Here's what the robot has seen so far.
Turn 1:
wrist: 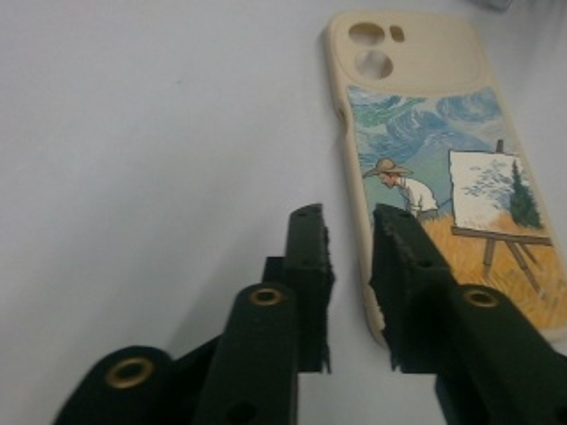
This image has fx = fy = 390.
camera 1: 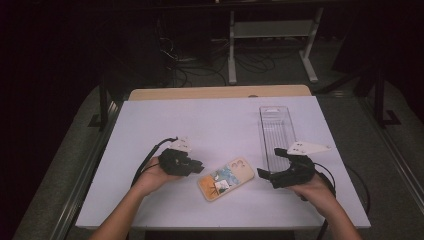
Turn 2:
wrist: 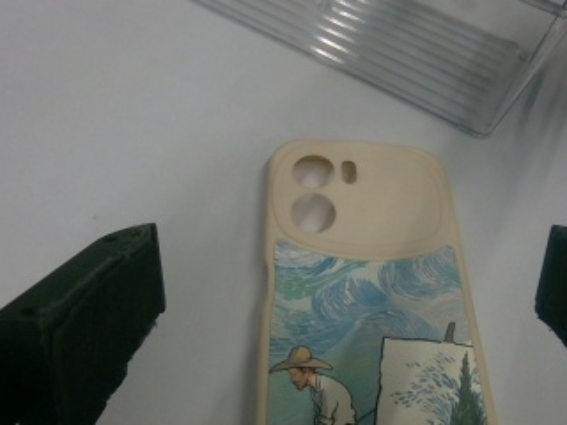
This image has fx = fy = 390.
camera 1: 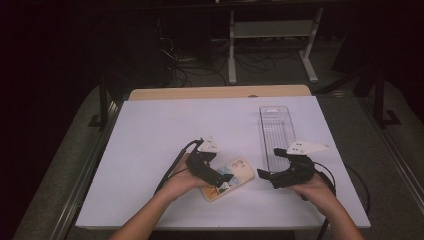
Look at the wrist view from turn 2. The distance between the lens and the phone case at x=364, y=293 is 14.1 centimetres.
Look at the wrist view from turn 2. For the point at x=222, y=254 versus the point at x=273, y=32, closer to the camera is the point at x=222, y=254.
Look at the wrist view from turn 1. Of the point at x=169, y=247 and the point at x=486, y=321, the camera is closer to the point at x=486, y=321.
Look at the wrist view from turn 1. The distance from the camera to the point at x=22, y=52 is 18.8 centimetres.
